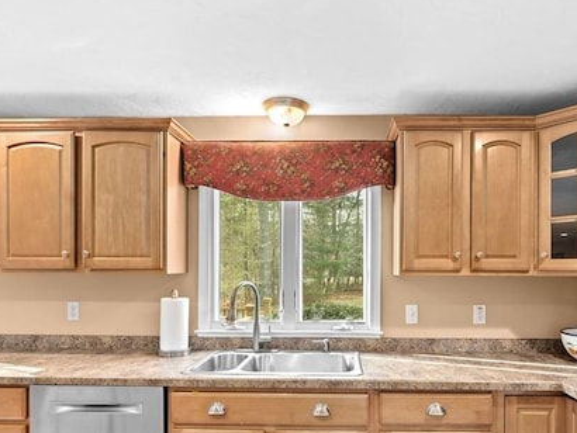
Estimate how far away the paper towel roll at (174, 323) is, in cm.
258.8
